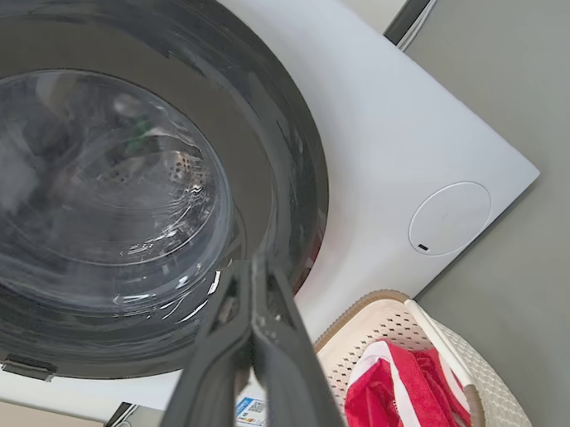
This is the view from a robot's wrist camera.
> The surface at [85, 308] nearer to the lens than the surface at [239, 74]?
No
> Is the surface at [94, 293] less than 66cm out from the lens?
Yes
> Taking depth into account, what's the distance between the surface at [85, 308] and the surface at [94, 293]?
2.1cm
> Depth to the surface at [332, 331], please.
53.7cm
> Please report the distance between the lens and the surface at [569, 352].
45.0cm
